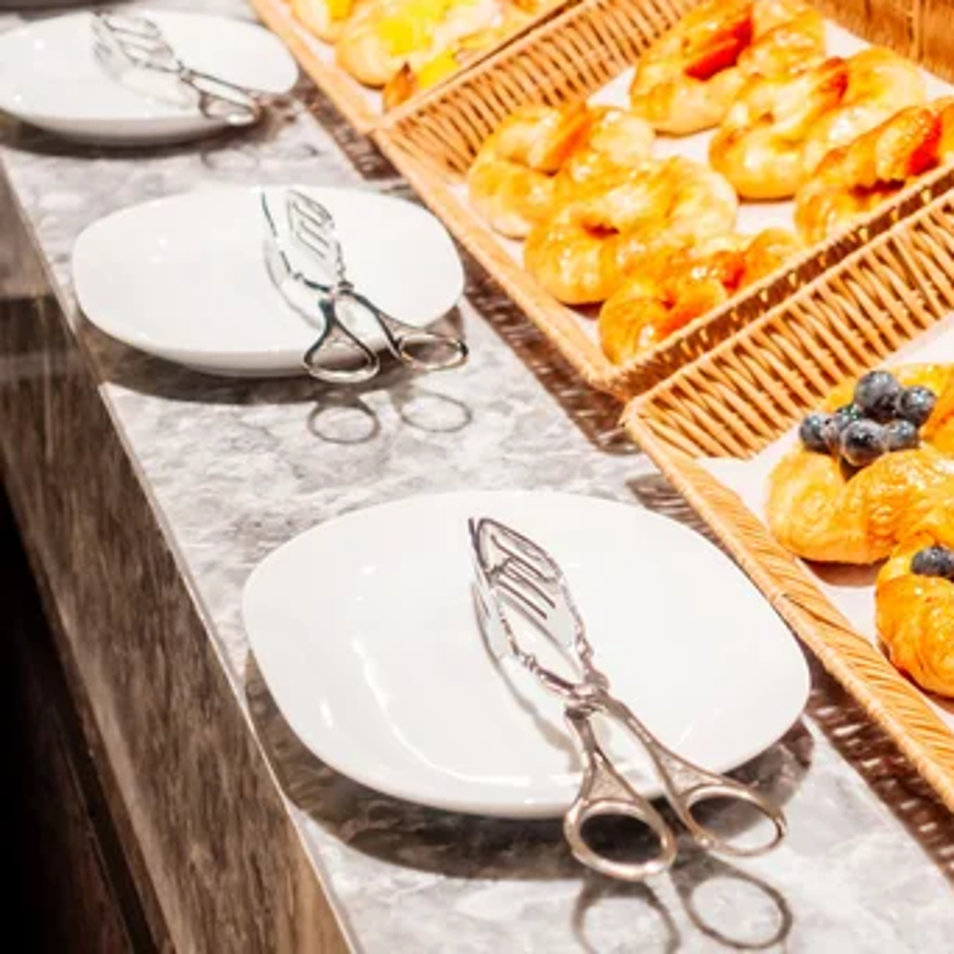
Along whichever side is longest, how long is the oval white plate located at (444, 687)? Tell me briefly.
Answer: Roughly 20.3 cm at its longest.
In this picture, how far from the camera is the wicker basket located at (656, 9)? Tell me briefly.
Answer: Estimated at 171.4 cm.
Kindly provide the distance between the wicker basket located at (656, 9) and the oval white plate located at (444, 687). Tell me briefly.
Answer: Just about 62.3 cm.
